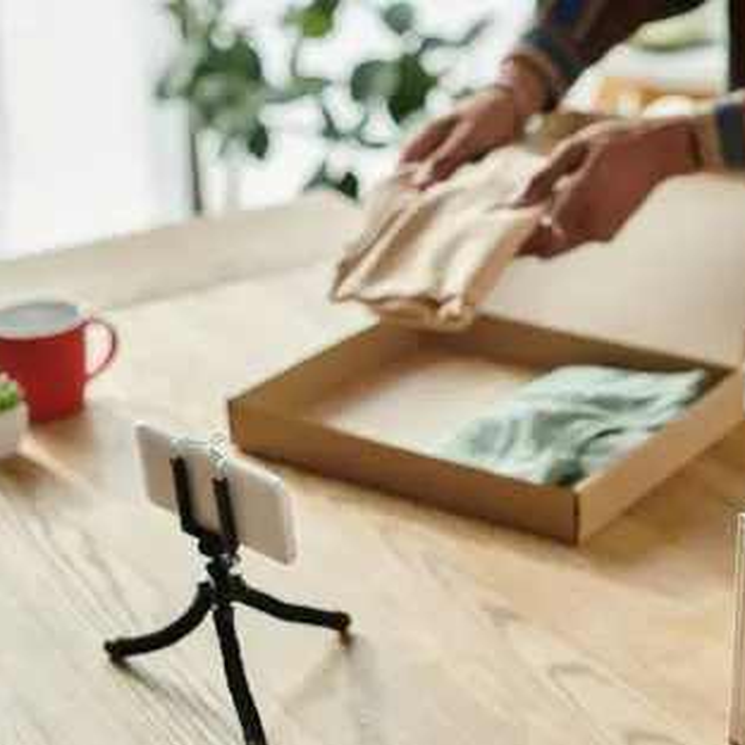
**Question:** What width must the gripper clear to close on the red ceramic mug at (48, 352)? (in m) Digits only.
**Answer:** 0.09

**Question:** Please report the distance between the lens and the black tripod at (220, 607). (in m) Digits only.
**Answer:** 1.82

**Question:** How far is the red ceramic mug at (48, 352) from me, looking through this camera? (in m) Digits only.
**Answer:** 2.15

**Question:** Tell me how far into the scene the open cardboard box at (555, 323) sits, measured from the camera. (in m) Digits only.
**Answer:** 2.23

